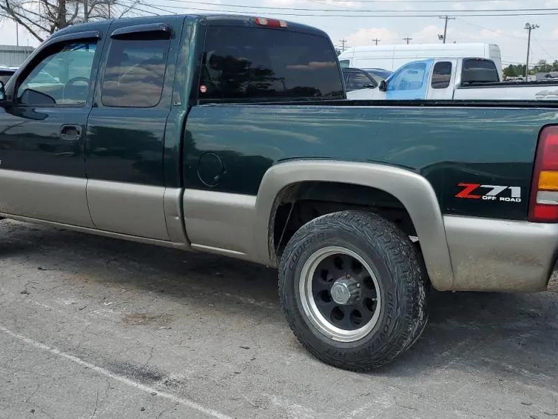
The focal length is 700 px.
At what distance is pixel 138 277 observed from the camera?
547cm

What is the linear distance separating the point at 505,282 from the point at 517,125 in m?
0.73

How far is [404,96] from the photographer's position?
550 inches

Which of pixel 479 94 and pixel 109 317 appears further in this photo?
pixel 479 94

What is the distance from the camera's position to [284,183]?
12.5ft

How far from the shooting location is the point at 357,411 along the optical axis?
3.30 metres

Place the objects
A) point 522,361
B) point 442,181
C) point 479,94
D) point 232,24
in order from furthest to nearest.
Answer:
point 479,94
point 232,24
point 522,361
point 442,181

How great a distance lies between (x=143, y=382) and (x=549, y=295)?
3.01 meters

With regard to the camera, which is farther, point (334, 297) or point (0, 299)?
point (0, 299)

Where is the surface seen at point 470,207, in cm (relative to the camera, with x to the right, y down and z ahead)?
(89, -1, 324)

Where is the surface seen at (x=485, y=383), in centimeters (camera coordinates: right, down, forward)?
(107, 89, 359)

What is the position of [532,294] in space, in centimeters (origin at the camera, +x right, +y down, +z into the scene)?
(186, 62, 509)

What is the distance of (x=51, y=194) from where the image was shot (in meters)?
5.08

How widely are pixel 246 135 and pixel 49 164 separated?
1810mm

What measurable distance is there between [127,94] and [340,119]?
65.8 inches

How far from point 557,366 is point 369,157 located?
62.0 inches

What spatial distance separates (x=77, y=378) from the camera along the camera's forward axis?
3677mm

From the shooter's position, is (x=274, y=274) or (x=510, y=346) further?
(x=274, y=274)

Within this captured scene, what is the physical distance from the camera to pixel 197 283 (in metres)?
5.33

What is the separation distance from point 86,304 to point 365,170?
2.39 m

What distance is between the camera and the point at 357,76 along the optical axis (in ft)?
56.1

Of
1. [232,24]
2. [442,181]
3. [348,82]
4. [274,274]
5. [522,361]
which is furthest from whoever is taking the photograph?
[348,82]

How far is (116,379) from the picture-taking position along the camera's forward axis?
12.0 ft
